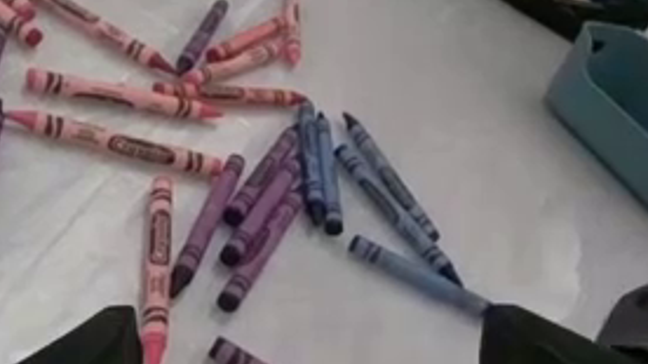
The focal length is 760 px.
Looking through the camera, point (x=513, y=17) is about 67.6 cm away.
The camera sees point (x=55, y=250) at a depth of 23.6 cm.
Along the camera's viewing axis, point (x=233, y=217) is 28.8 cm out.
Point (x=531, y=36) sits 66.8 cm from the camera.
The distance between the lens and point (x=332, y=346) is 27.2 cm.
